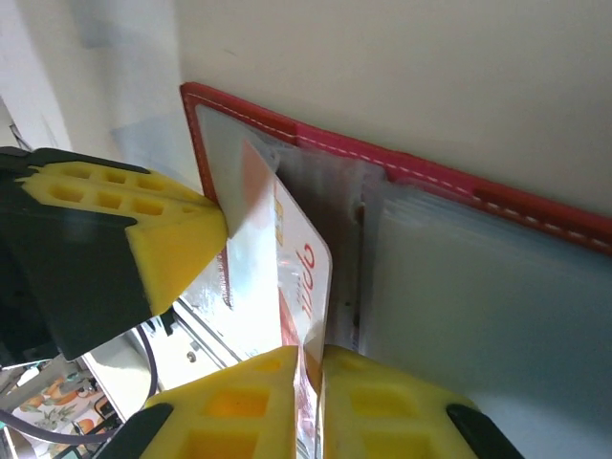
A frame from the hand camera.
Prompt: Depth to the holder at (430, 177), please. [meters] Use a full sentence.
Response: The holder at (430, 177) appears at a camera distance of 0.071 meters.

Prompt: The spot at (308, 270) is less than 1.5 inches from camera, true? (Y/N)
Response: N.

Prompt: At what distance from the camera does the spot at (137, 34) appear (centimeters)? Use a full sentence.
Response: The spot at (137, 34) is at a depth of 13.4 centimeters.

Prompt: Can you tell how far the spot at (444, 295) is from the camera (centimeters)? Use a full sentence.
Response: From the lens, the spot at (444, 295) is about 8.4 centimeters away.

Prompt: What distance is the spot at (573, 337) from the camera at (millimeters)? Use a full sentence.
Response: The spot at (573, 337) appears at a camera distance of 66 millimeters.

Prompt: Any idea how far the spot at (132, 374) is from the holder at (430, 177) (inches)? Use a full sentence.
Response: As the crow flies, the spot at (132, 374) to the holder at (430, 177) is 24.5 inches.

